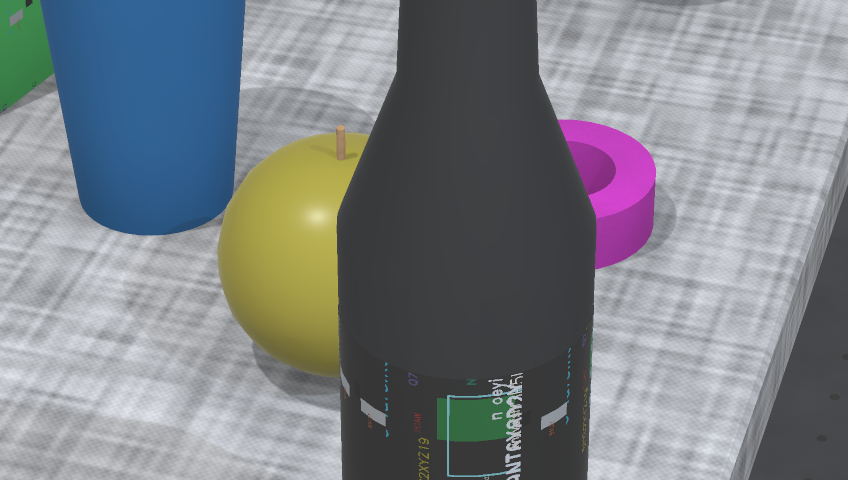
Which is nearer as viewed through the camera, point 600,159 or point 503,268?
point 503,268

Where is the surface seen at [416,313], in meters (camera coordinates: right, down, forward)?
(-0.002, 0.016, 0.660)

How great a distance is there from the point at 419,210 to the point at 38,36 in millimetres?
355

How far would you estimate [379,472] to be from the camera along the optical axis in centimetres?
69.4

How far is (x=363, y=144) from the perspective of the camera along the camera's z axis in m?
0.838

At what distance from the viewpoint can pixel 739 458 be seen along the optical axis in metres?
0.834

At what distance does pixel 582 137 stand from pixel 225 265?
145 mm

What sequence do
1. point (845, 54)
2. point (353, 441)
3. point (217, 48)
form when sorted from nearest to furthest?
point (353, 441)
point (217, 48)
point (845, 54)

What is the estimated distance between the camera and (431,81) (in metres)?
0.642

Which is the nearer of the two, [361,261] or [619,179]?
[361,261]

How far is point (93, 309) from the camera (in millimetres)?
884

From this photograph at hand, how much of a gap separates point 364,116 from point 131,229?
98mm

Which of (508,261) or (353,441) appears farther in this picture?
(353,441)

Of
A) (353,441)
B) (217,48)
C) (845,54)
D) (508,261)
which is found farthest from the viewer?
(845,54)

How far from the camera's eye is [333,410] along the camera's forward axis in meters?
0.844

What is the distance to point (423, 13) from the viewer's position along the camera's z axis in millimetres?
634

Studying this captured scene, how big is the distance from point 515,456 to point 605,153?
0.250 meters

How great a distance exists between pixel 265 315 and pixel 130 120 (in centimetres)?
9.4

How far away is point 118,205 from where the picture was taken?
2.985ft

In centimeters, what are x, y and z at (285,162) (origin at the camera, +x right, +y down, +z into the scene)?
(-3.9, -2.2, 83.3)

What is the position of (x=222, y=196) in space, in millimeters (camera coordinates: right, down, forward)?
(-63, -14, 922)

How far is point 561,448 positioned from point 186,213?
25.2 cm

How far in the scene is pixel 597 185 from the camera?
928mm
